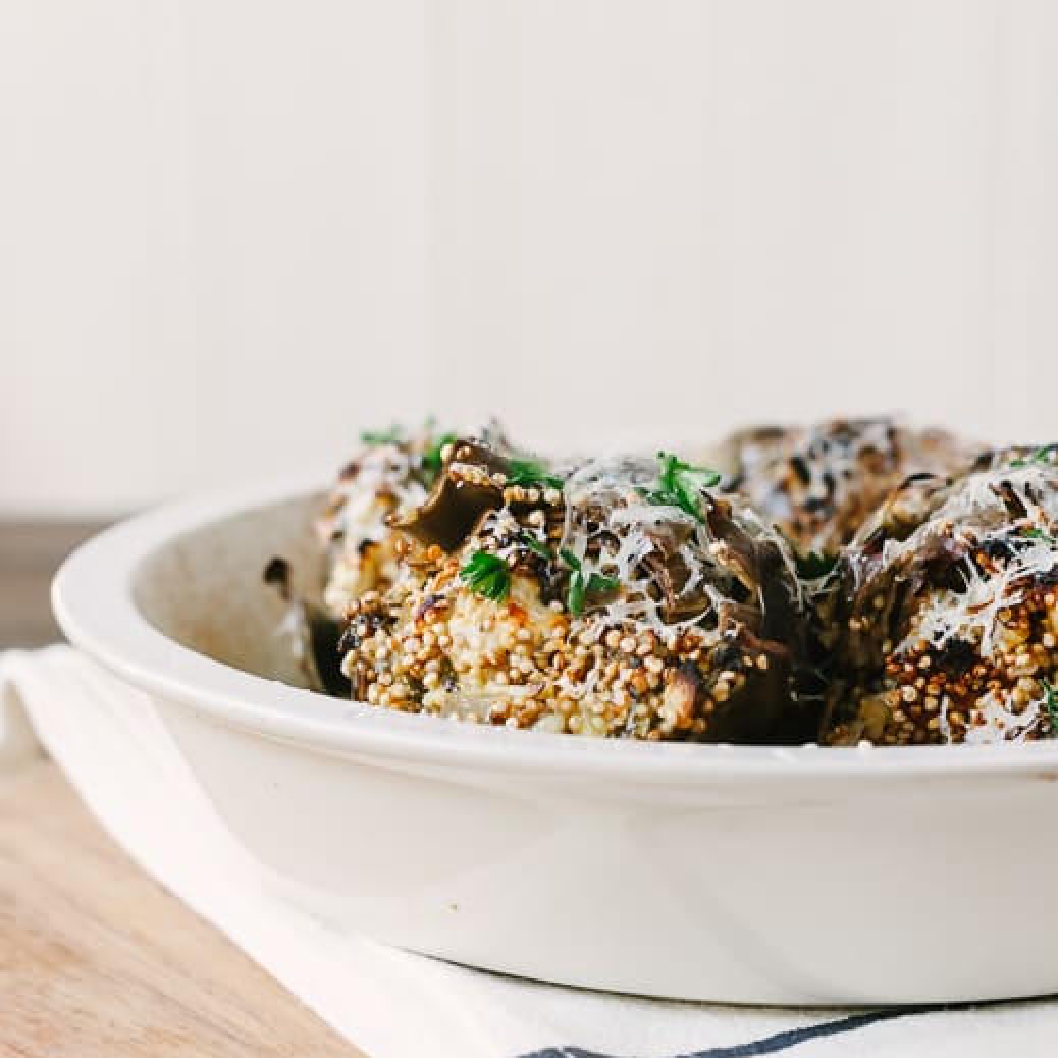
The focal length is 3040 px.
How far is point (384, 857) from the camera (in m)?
0.57
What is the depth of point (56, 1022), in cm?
59.2
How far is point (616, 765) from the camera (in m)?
0.52
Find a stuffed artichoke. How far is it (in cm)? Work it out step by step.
Pixel: (584, 604)
Edges: (363, 592), (804, 624)
Size in the image = sqrt((804 - 363)^2 + (624 - 592)^2) = 442 px
Actual size: about 8.5 cm
Depth = focal length * actual size / size in the image = 3040 * 8.5 / 442 = 58.5 cm
